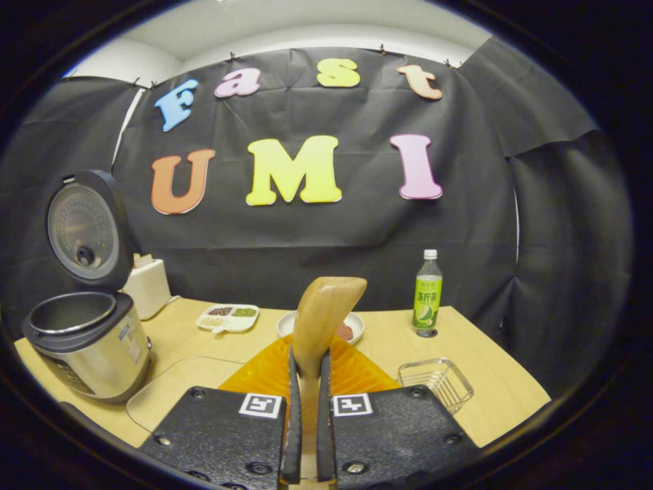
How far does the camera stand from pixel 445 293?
2.502ft

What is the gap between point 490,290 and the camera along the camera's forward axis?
73.3 cm

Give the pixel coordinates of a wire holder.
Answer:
(435,381)

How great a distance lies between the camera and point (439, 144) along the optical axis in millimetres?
718

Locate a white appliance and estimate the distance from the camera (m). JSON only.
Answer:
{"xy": [148, 286], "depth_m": 0.462}

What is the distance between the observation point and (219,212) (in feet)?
2.411

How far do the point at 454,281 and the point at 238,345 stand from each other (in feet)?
2.610

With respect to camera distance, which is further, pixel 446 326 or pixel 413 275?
pixel 413 275

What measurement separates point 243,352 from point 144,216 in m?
0.774

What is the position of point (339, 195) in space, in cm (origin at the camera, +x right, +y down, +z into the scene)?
(4.8, -20.4, 77.5)

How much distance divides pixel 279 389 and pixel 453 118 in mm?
1120

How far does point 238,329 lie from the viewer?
464mm

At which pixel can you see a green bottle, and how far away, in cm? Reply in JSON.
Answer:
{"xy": [428, 296], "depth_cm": 44.9}

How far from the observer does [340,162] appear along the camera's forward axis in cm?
76.5

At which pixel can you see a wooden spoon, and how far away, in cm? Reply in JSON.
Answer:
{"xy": [324, 306], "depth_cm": 9.6}

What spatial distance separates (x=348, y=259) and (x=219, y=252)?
0.481 m

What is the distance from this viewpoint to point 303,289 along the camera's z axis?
78.3cm

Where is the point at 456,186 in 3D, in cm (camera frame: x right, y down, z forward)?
(52.9, -26.7, 73.3)

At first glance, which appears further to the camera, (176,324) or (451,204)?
(451,204)

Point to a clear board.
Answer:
(179, 388)

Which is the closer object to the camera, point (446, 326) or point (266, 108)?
point (446, 326)

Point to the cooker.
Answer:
[91, 347]

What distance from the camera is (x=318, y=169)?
0.763m
